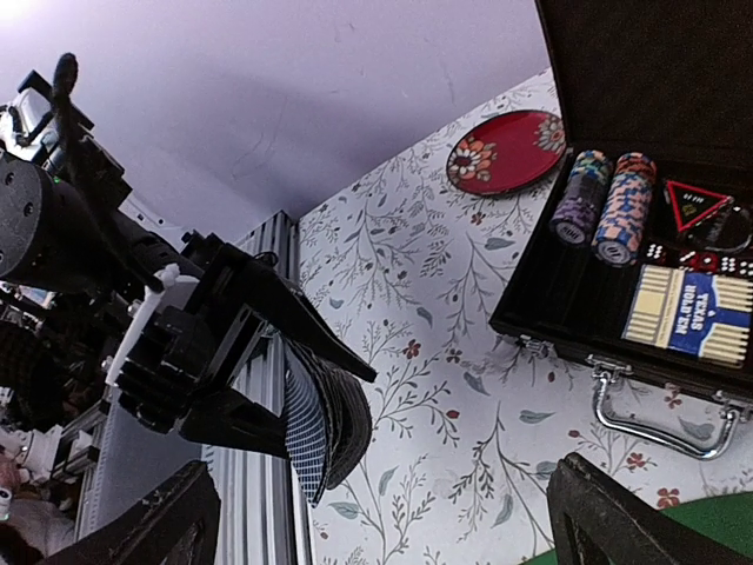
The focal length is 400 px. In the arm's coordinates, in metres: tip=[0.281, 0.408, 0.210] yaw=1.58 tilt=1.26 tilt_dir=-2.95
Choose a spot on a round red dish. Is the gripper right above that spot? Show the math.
Round red dish: at (508, 152)
Spot straight below the gripper: (536, 535)
Offset right in the image ≈ 0.082 m (as if seen from straight overhead; perspective puts the point's pixel left of the landing spot)
Offset up in the image ≈ 0.398 m
Image right, in the arm's axes = (cos(yaw), sin(yaw)) = (cos(1.58), sin(1.58)) = (-0.009, 1.000)
Image up, in the arm's axes = (-sin(yaw), cos(yaw)) = (-1.000, -0.009)
Move = offset right · image right + offset up · image up = 0.082 · (-0.009, 1.000) + 0.398 · (-1.000, -0.009) = (-0.399, 0.078) m
Goal = tip + move = (0.281, 0.408) + (-0.399, 0.078) = (-0.118, 0.486) m
Length of the move = √((-0.399)² + 0.078²) = 0.407 m
Lined up (within 0.02 m)? 0.407 ≥ 0.02, so no
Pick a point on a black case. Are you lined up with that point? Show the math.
Black case: at (654, 77)
Spot straight below the gripper: (536, 535)
Offset right in the image ≈ 0.229 m
Offset up in the image ≈ 0.275 m
Image right, in the arm's axes = (cos(yaw), sin(yaw)) = (cos(1.58), sin(1.58)) = (-0.009, 1.000)
Image up, in the arm's axes = (-sin(yaw), cos(yaw)) = (-1.000, -0.009)
Move = offset right · image right + offset up · image up = 0.229 · (-0.009, 1.000) + 0.275 · (-1.000, -0.009) = (-0.277, 0.227) m
Goal = tip + move = (0.281, 0.408) + (-0.277, 0.227) = (0.004, 0.635) m
Length of the move = √((-0.277)² + 0.227²) = 0.358 m
Lined up (within 0.02 m)? 0.358 ≥ 0.02, so no
